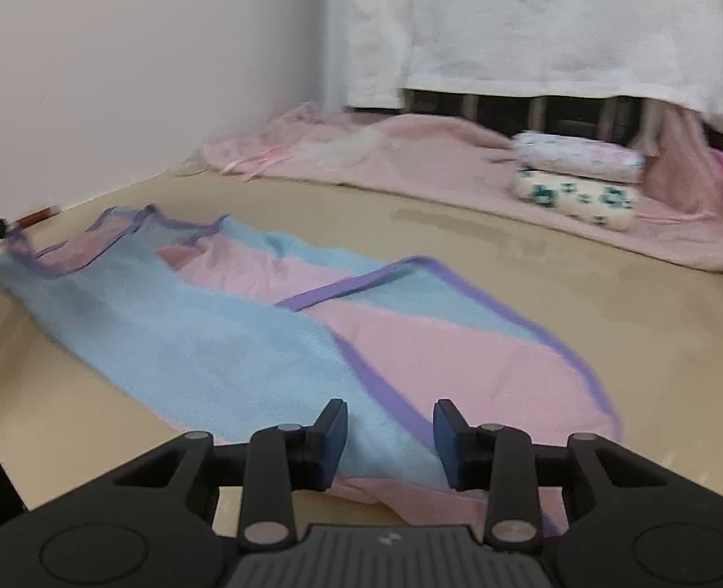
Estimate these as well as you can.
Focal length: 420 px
I'm checking: the point at (201, 373) further than 9 cm from the camera?
Yes
I'm checking: the point at (155, 8) further than 100 cm from the camera?
No
I'm checking: the point at (677, 59) further than 20 cm from the camera?
Yes
I'm checking: the point at (341, 270) further than 46 cm from the camera?
No
I'm checking: the point at (313, 265) further than 20 cm from the camera?
Yes
I'm checking: the point at (543, 28) further than 100 cm from the camera?
No
Distance of the point at (458, 329) from the lens? No need to be exact. Tell me briefly.
That's 27 cm.
Measure how far the point at (201, 373) and the point at (313, 265) are from each other. No need to be exact. Tell me briefly.
~14 cm
